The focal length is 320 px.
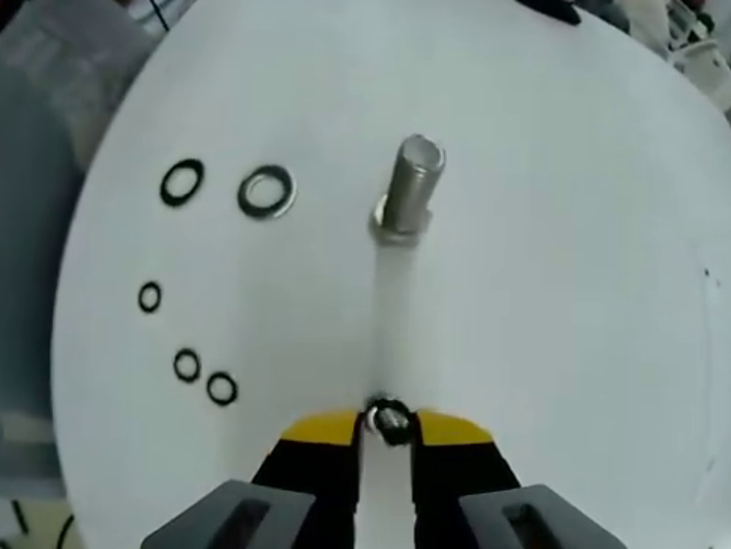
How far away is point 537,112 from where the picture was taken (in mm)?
210

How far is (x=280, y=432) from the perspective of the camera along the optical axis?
14.6 cm

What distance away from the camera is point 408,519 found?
135 millimetres

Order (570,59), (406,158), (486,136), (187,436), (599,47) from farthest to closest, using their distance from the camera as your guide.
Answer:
(599,47), (570,59), (486,136), (187,436), (406,158)

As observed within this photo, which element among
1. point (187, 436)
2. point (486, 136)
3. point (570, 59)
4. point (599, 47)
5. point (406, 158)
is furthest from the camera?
point (599, 47)

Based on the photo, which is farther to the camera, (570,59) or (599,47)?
(599,47)

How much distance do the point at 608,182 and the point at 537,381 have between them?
0.17m

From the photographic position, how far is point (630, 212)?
0.19m

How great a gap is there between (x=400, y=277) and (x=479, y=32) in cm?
27.1

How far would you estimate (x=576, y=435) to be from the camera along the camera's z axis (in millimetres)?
149

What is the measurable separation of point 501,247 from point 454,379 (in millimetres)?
82

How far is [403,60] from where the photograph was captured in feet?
0.70

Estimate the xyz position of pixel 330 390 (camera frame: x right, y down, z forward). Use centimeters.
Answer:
(-1.8, 5.8, 15.3)

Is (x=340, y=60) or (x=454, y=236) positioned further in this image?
(x=340, y=60)

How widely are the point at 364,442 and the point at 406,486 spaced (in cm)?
3.5

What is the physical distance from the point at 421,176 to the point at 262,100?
0.15 metres

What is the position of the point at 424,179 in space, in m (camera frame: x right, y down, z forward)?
(0.023, -0.037, 0.118)

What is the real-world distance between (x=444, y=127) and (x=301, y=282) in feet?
0.46

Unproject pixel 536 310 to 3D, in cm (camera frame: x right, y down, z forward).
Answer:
(10.0, 2.1, 16.8)

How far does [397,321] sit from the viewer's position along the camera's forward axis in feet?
0.54

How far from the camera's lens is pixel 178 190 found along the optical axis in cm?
17.7

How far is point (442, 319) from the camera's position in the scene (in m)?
0.17

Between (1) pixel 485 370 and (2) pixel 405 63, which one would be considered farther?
(2) pixel 405 63
